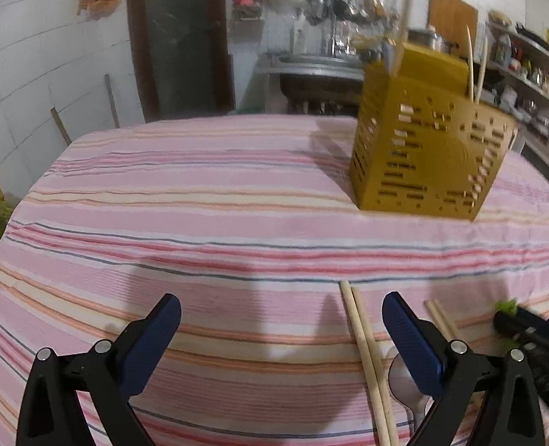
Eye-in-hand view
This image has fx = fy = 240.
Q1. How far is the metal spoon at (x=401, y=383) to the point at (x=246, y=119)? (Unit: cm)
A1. 37.9 centimeters.

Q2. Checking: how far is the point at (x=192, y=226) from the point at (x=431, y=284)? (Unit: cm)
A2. 20.4 centimeters.

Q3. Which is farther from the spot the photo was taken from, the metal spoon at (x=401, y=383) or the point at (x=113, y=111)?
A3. The point at (x=113, y=111).

